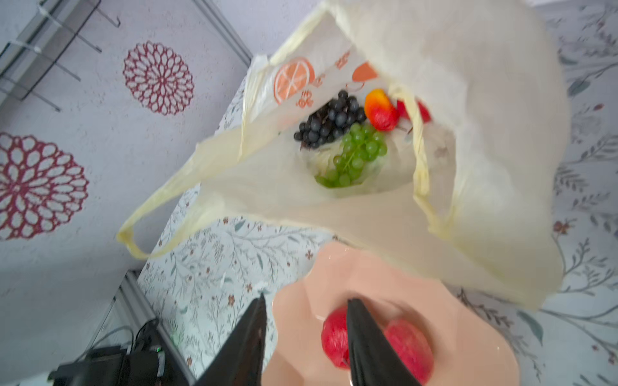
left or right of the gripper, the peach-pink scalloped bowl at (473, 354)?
Right.
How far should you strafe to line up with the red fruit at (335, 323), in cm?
3 centimetres to the right.
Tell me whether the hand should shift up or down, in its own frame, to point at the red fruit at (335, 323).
Down.
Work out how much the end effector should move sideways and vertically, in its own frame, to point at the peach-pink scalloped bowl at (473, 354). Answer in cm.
15 centimetres to the right, 13 centimetres down.
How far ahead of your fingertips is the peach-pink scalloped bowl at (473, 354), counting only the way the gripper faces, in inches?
2 inches.
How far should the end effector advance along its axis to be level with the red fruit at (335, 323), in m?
0.10 metres.
